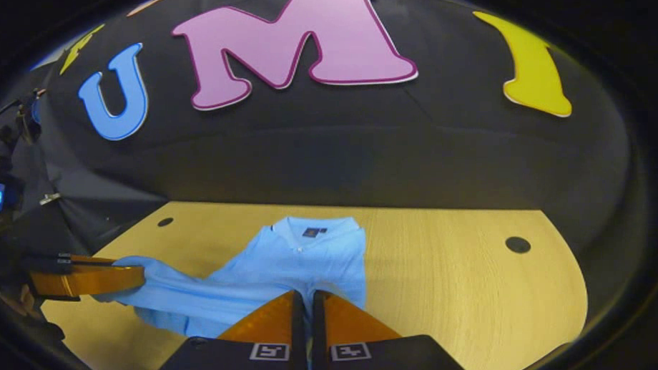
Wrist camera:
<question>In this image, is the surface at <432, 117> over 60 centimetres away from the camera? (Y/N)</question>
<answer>N</answer>
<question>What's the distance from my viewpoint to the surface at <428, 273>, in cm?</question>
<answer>about 30.2 centimetres</answer>
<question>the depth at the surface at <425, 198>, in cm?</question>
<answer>about 44.6 centimetres</answer>
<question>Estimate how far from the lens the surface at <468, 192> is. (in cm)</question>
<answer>about 40.4 centimetres</answer>
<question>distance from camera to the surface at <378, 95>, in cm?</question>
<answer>about 30.1 centimetres</answer>
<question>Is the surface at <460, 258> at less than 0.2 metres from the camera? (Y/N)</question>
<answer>N</answer>
